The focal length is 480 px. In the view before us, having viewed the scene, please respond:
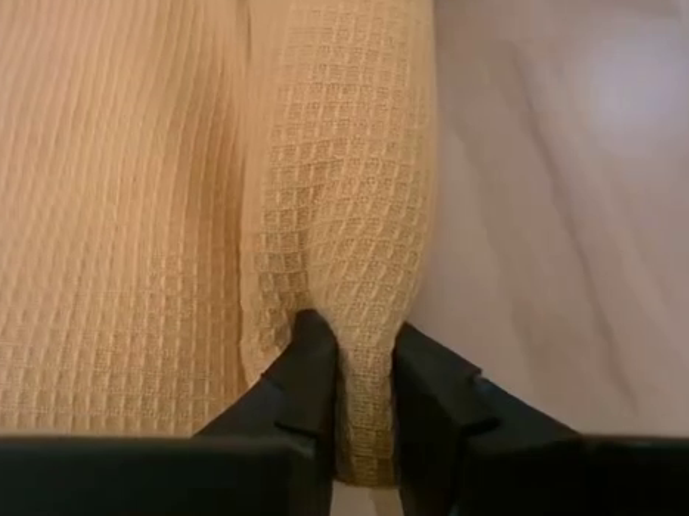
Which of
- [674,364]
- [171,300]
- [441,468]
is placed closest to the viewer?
[441,468]

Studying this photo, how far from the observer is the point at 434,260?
136 millimetres

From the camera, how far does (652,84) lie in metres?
0.168

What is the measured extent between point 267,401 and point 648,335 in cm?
12.0

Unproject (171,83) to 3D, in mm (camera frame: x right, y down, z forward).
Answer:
(-50, -50, 134)

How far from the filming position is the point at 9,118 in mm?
126

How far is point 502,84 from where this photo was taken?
0.521 ft

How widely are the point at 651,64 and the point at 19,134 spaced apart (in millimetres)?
203

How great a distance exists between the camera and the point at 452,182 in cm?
14.5

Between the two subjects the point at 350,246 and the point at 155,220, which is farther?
the point at 155,220

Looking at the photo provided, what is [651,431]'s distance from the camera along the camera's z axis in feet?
0.428

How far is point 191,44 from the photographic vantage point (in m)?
0.139

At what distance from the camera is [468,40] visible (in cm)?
16.2

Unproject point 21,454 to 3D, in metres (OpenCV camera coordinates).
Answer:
(-0.024, 0.015, 0.034)

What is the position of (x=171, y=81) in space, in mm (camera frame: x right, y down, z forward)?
(-50, -51, 134)

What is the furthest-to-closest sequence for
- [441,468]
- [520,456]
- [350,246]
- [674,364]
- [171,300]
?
[674,364]
[171,300]
[350,246]
[441,468]
[520,456]

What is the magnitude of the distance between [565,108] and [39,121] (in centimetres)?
16.0

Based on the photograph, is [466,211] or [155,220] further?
[466,211]

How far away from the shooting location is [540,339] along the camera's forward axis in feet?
0.438

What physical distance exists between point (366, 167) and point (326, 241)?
0.056ft

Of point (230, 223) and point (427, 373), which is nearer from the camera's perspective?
point (427, 373)

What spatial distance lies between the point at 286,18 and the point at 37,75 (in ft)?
0.255
